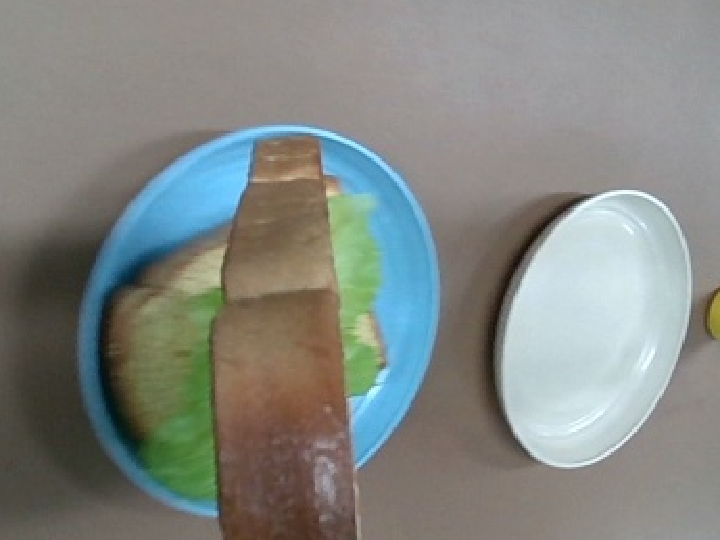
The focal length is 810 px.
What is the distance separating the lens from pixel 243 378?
0.380 ft

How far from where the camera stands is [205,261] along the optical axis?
1.198 feet

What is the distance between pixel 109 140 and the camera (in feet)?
1.18

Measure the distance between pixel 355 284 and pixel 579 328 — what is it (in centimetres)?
23.7

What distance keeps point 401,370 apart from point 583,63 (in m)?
0.23

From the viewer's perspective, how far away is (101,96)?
1.165ft

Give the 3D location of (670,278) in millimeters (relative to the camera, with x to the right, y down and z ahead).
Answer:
(232, 7, 604)

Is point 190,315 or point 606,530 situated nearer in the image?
point 190,315

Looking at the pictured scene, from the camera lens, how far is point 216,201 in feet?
1.27

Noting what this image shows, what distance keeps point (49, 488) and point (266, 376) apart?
11.90 inches

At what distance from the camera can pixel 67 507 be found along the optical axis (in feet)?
1.25

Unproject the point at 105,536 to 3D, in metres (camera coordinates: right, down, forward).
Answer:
(-0.127, 0.133, 0.395)

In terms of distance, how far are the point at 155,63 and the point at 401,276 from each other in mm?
175

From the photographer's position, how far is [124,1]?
13.91 inches

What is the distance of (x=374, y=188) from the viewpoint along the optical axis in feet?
1.42

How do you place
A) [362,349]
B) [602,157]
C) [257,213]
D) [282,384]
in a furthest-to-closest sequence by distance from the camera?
1. [602,157]
2. [362,349]
3. [257,213]
4. [282,384]

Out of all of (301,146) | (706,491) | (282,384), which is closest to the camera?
(282,384)

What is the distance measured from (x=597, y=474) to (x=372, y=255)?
0.34m

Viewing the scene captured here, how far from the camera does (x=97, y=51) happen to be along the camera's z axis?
13.80 inches

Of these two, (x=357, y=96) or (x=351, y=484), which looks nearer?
(x=351, y=484)

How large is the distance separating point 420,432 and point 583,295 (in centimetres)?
15.9

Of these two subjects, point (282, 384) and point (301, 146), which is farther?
point (301, 146)

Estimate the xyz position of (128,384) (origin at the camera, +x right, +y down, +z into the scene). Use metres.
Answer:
(-0.104, 0.052, 0.359)
